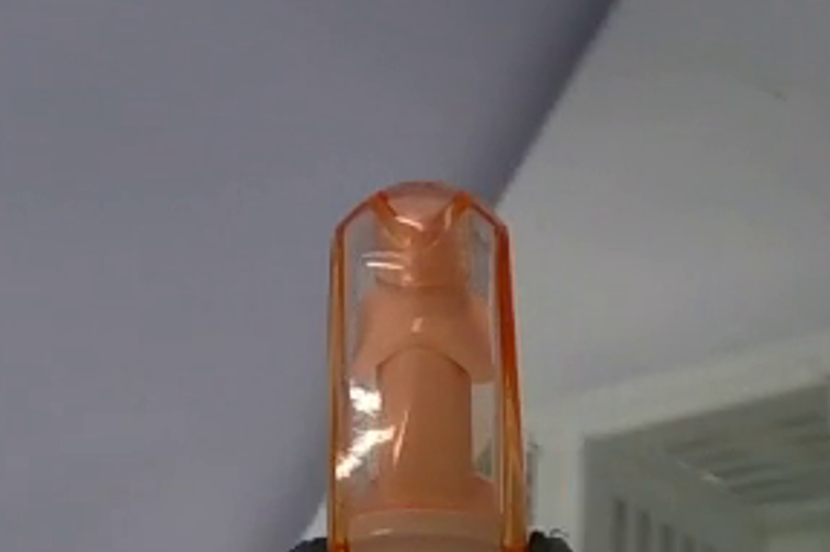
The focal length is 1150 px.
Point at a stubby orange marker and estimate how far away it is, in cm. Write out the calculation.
Pixel: (426, 489)
Endpoints: (330, 512), (524, 510)
Size in the image = √((524 − 330)² + (512 − 510)²) = 194 px
Real size ≈ 2.4 cm
Depth = focal length × real size / size in the image = 1150 × 2.4 / 194 = 14.2 cm
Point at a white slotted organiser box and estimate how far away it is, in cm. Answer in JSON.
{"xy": [773, 510], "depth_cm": 37.4}
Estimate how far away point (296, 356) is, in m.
0.587
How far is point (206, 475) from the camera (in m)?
0.584
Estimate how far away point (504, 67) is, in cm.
59.3
